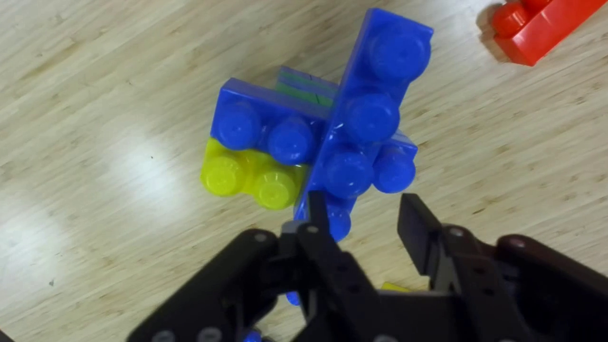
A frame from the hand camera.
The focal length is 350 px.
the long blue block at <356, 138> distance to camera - 17.3 cm
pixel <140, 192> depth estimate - 41.2 cm
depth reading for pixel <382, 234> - 44.7 cm
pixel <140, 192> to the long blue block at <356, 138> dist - 32.6 cm
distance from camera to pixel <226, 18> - 33.7 cm
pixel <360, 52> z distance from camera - 16.7 cm
